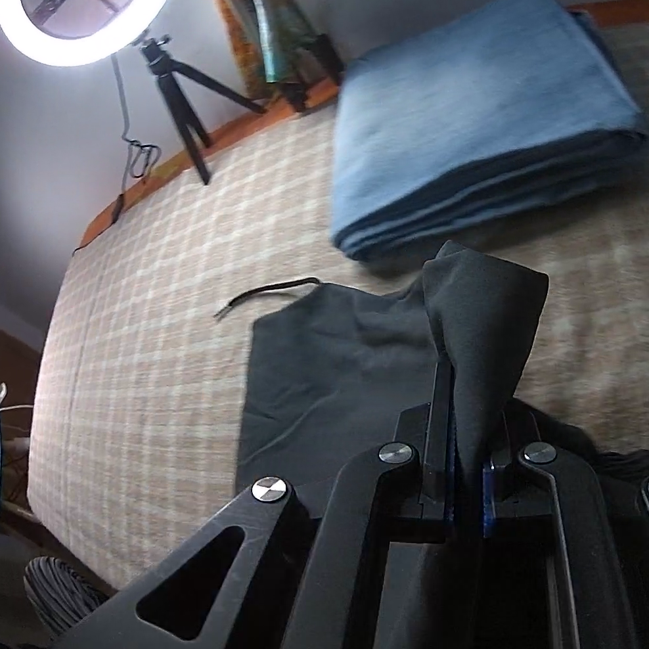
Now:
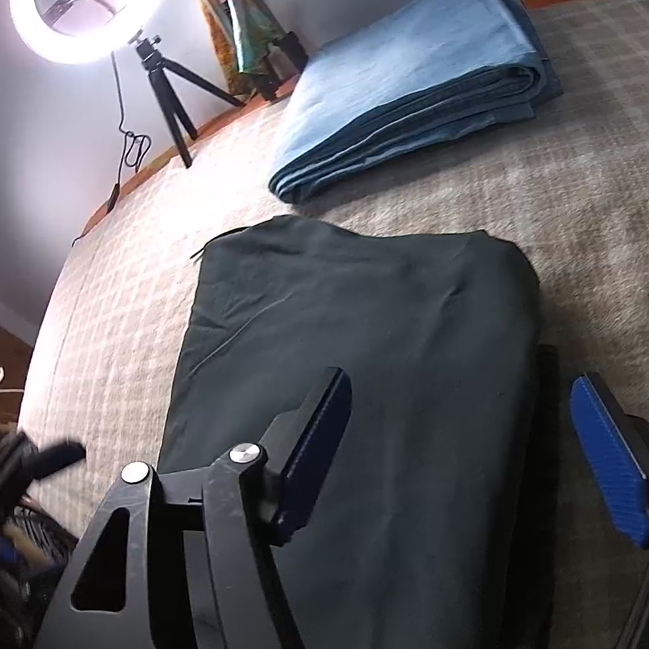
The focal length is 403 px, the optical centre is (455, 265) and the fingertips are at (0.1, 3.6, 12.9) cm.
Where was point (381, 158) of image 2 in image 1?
[473, 221]
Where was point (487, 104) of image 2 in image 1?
[589, 166]
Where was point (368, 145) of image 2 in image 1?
[457, 205]
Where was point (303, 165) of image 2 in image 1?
[377, 221]
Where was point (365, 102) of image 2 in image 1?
[440, 141]
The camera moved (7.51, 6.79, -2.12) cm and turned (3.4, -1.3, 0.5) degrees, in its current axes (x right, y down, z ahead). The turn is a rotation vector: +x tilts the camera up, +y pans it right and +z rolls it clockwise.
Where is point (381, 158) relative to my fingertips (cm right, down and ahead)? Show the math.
Same point in image 1: (473, 221)
Lens distortion: small
Without the rotation = (473, 221) rotated by (-3.4, 1.3, -0.5) degrees = (482, 245)
Disparity in x = 482 − 381 = 101 px
Pixels from centre = 482 − 455 = 27 px
Depth = (focal length × move right − pixels from centre × move ahead) ÷ disparity = (403 × 7.51 − 27 × (-2.12)) ÷ 101 = (3026.53 − (-57.24)) ÷ 101 = 3083.77 ÷ 101 = 30.5 cm
Right of the camera ≈ -5.8 cm
Down from the camera ≈ -8.4 cm
Offset = (right, down, depth) − fingertips = (-5.8, -8.4, 30.5) − (0.1, 3.6, 12.9) = (-5.9, -12.0, 17.6) cm
Between the fingers? no
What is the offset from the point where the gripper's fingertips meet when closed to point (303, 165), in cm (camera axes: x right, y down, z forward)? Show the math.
Same point in image 1: (377, 221)
Lens distortion: too large to triangulate
Estimated depth ≈ 30.8 cm
Right of the camera ≈ -12.5 cm
Down from the camera ≈ -8.3 cm
Offset = (right, down, depth) − fingertips = (-12.5, -8.3, 30.8) − (0.1, 3.6, 12.9) = (-12.6, -11.9, 17.9) cm
Between the fingers? no
